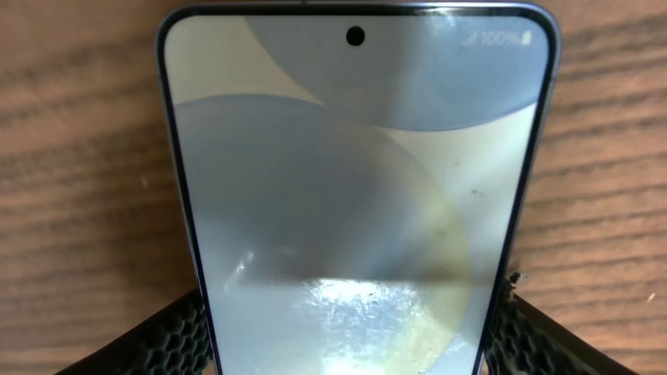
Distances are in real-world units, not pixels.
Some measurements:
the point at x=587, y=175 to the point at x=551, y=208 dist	1 centimetre
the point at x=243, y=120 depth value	7 centimetres
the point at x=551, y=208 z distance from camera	8 centimetres
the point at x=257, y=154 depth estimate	7 centimetres
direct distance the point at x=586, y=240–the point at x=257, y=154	9 centimetres
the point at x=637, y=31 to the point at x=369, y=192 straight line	6 centimetres
